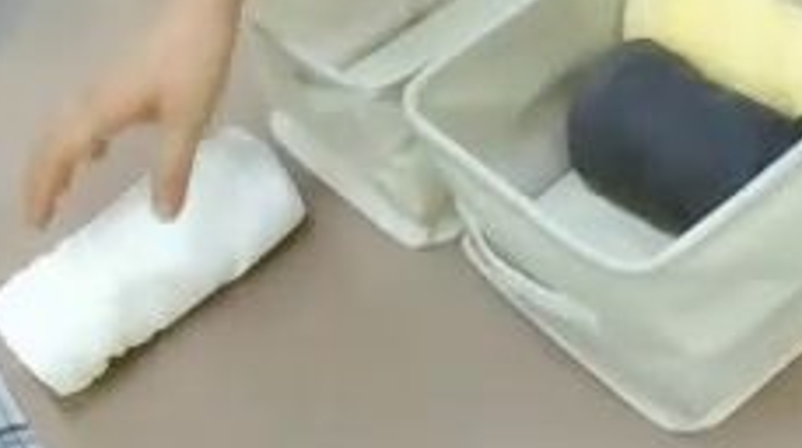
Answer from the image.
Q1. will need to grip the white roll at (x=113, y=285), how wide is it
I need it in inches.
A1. Looks like 3.4 in.

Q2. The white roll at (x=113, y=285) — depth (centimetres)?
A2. Estimated at 77.5 cm.

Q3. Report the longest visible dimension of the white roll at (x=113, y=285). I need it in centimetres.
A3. 21.3 cm or so.

